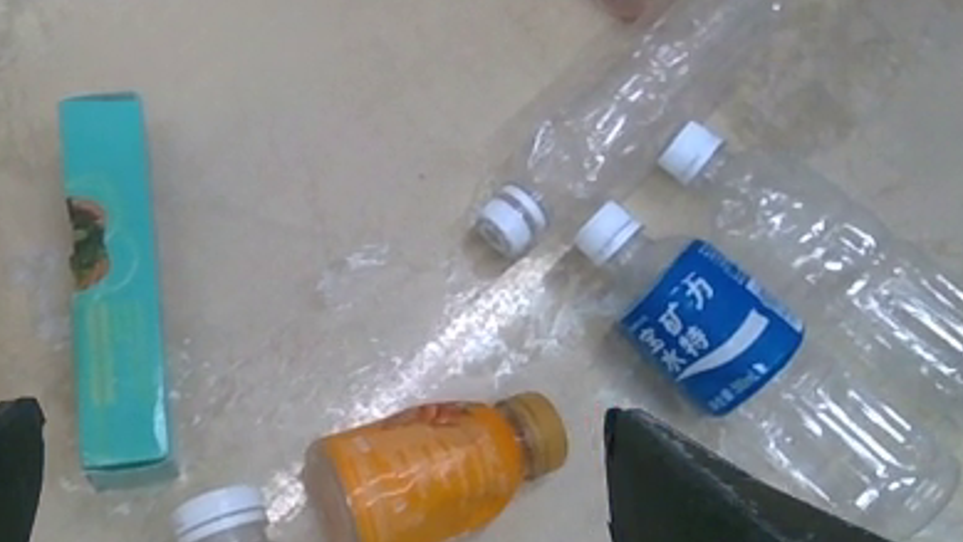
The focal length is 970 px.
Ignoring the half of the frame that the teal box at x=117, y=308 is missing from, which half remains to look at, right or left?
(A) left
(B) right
(A)
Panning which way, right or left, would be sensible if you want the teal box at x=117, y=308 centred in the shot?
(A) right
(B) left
(B)
